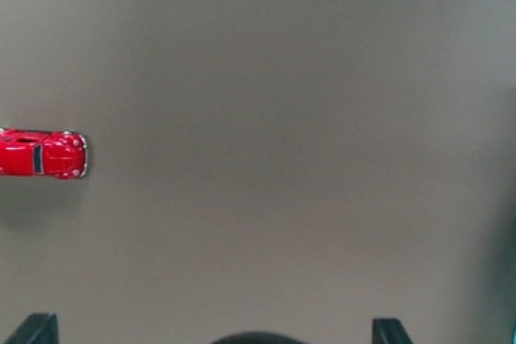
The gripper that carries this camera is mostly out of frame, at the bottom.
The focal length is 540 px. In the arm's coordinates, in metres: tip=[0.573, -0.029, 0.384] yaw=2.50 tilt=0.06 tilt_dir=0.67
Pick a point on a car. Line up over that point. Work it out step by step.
Car: at (22, 152)
Spot straight below the gripper: (219, 328)
Offset right in the picture: about -0.197 m
Offset up in the picture: about -0.009 m (measured in the arm's xy plane; from this camera angle, the point appears above the landing spot)
Picture right, in the arm's axes = (cos(yaw), sin(yaw)) = (cos(2.50), sin(2.50)) = (-0.801, 0.598)
Picture up, in the arm's axes = (-sin(yaw), cos(yaw)) = (-0.598, -0.801)
Move = offset right * picture right + offset up * picture up = -0.197 * (-0.801, 0.598) + (-0.009) * (-0.598, -0.801) = (0.163, -0.111) m
Target = tip + move = (0.573, -0.029) + (0.163, -0.111) = (0.736, -0.140) m
Length of the move = sqrt(0.163^2 + (-0.111)^2) = 0.197 m
Lined up to begin with (within 0.02 m)? 0.197 >= 0.02, so no
